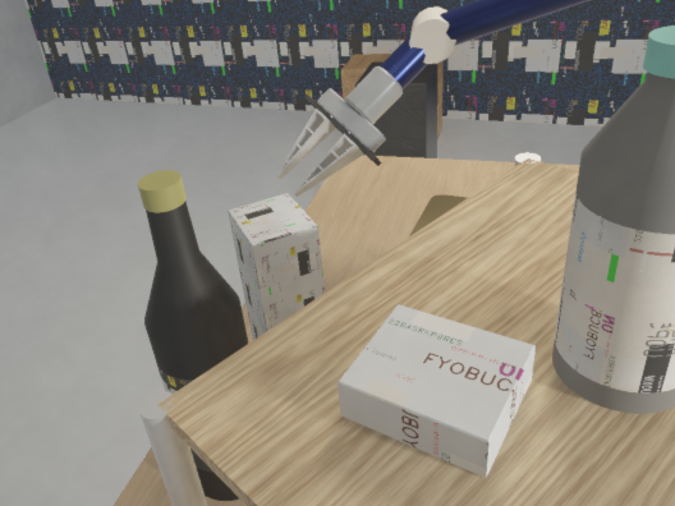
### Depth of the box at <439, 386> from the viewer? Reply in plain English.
Roughly 32.2 cm from the viewpoint.

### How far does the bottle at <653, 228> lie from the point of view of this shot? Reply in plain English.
It's 27.6 cm away.

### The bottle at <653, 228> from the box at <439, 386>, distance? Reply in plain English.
Just about 12.2 cm.

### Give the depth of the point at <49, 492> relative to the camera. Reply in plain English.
Roughly 148.7 cm from the viewpoint.

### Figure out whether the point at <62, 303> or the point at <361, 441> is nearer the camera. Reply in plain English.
The point at <361, 441>.

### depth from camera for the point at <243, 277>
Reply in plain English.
Depth: 60.8 cm.

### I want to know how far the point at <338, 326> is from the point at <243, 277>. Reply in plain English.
Estimated: 22.4 cm.

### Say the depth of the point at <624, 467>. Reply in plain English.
31.0 cm from the camera.

